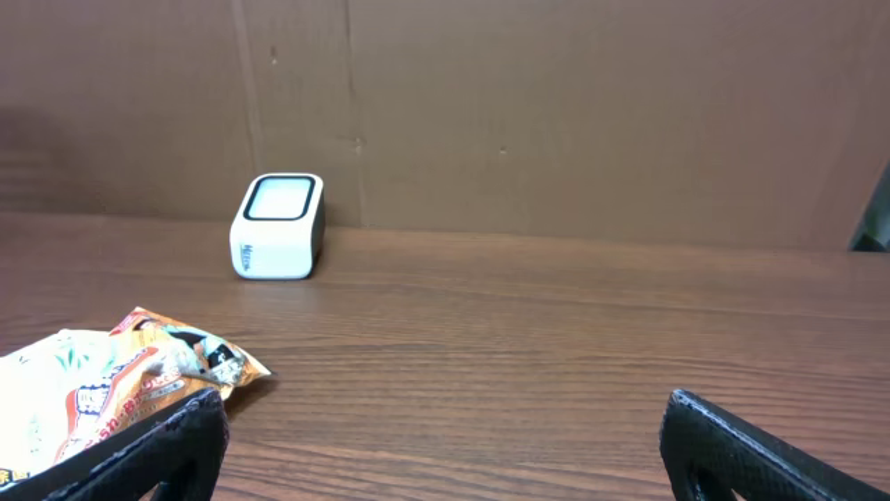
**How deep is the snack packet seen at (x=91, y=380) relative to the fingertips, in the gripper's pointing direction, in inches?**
About 6.3in.

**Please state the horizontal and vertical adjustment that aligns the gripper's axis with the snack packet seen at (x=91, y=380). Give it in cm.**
Shift 23.3cm to the left and 13.1cm down.

